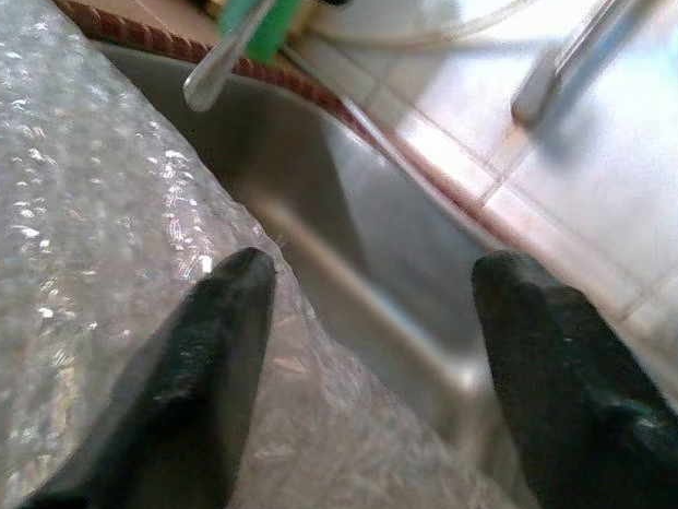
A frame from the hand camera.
nearest to cam (point (50, 260)|point (383, 37))	Point (50, 260)
distance from point (354, 120) to point (465, 234)	16.8 centimeters
estimated depth of point (465, 234)	43.0 centimeters
range to point (354, 120)	47.0 centimeters
point (427, 200) z distance from camera	44.2 centimeters
viewer distance to point (535, 168)	47.1 centimeters
point (538, 39) camera range	44.4 centimeters
point-to-point distance point (538, 39)–point (383, 37)	16.9 centimeters
